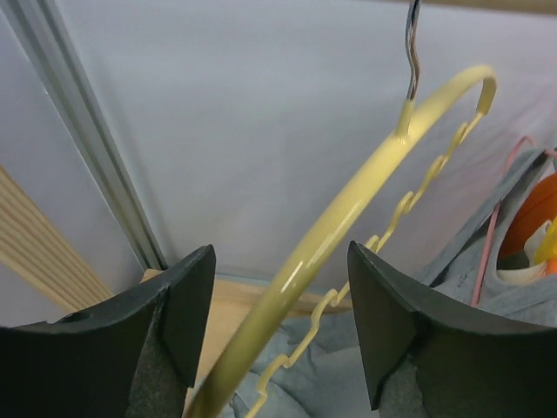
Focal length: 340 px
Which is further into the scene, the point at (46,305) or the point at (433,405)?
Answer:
the point at (46,305)
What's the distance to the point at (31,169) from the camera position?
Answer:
0.349 m
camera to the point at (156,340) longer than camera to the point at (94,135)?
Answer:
no
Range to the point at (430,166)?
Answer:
0.390 m
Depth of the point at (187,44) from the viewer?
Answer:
0.322 m
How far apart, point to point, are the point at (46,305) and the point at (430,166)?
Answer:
0.458 m
